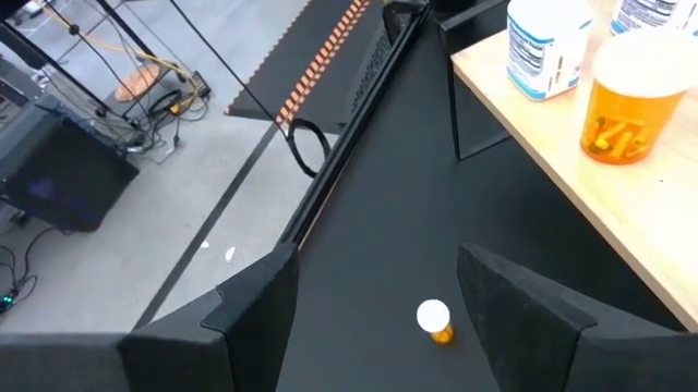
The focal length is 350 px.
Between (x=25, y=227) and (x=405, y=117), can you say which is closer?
(x=405, y=117)

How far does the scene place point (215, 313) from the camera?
2.53 inches

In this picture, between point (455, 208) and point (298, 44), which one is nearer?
point (455, 208)

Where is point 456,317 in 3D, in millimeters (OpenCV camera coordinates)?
(102, 116, 344)

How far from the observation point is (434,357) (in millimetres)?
330

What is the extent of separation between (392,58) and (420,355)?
44.0cm

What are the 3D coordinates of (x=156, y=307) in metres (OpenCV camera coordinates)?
(-0.905, 0.504, 1.623)

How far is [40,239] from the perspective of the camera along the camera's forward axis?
2.269 metres

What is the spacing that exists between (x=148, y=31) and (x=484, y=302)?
415.6 centimetres

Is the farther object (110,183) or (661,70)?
(110,183)

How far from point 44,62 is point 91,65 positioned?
0.468 metres

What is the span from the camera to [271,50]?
98.08 inches

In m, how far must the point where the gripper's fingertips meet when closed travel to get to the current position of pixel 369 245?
0.312

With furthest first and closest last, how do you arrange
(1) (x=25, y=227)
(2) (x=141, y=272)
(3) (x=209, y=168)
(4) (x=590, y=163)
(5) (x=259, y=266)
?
(1) (x=25, y=227) > (3) (x=209, y=168) > (2) (x=141, y=272) > (4) (x=590, y=163) > (5) (x=259, y=266)

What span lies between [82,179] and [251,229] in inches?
45.89

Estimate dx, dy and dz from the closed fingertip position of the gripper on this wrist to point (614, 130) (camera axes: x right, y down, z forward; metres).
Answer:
(0.140, -0.058, 0.090)

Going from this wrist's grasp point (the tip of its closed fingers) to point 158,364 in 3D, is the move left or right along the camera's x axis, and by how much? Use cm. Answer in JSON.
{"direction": "left", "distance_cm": 3.2}

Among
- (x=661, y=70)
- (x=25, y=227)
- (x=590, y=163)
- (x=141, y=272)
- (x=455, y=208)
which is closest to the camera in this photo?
(x=661, y=70)

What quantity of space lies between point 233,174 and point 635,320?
6.619 ft

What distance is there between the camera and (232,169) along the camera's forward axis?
6.465 feet

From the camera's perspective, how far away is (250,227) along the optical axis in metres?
1.684

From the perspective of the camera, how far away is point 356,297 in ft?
1.274

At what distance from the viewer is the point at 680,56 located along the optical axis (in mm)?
171

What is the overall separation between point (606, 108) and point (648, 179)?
0.055 metres

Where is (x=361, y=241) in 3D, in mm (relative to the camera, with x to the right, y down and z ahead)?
(12, 51, 425)

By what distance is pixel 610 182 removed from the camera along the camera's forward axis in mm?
215

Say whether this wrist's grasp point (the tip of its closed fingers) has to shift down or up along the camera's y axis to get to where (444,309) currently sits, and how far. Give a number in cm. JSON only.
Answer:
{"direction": "down", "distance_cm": 7.2}
